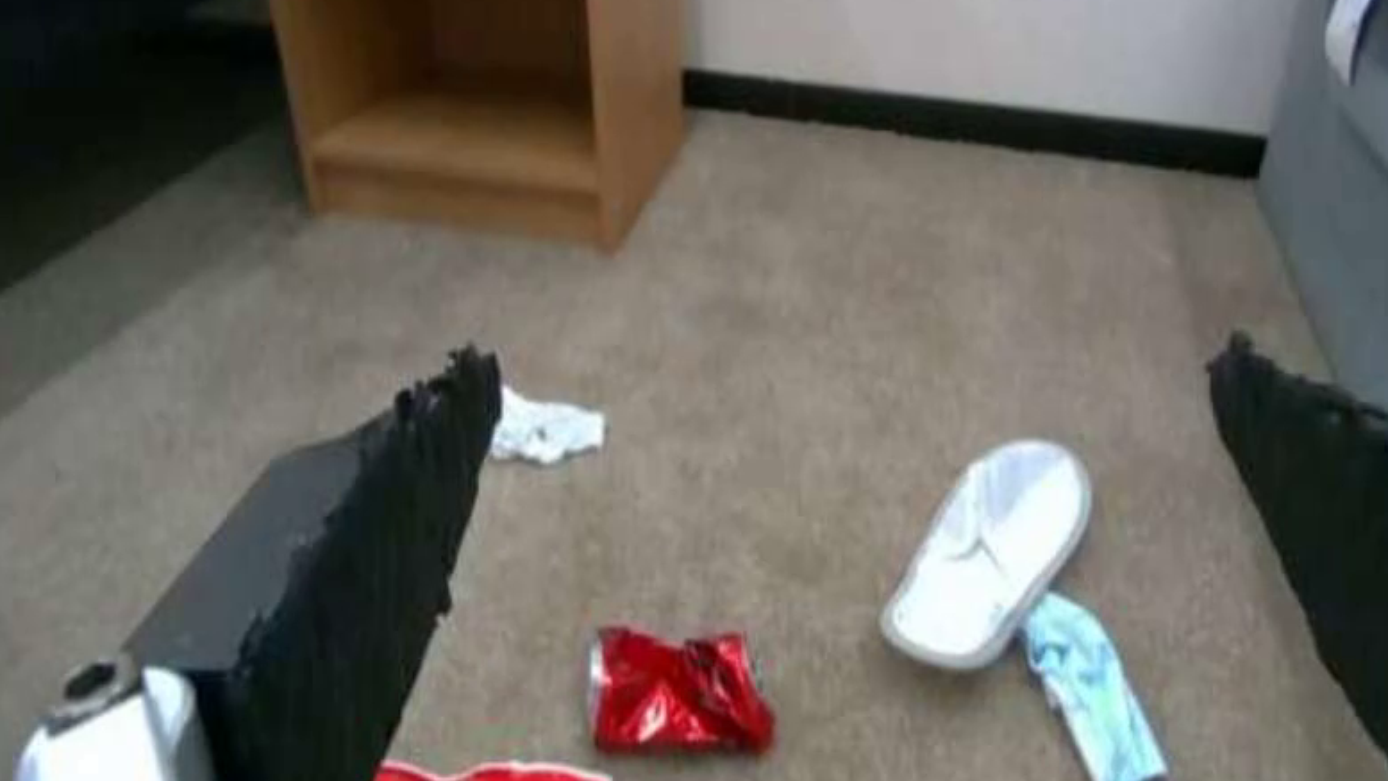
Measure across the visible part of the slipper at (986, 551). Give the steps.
True size ≈ 9.4 cm
Edges: (934, 517), (1044, 590)
Size in pixels = √((1044 − 934)² + (590 − 517)²) = 132 px
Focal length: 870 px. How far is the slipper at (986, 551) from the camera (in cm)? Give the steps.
Distance = focal length × true size ÷ size in pixels = 870 × 9.4 ÷ 132 = 62.0 cm
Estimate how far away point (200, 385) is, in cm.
82.2
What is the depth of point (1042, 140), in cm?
126.1
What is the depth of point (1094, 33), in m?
1.189
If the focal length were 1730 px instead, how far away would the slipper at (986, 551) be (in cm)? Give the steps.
Distance = focal length × true size ÷ size in pixels = 1730 × 9.4 ÷ 132 = 123.2 cm
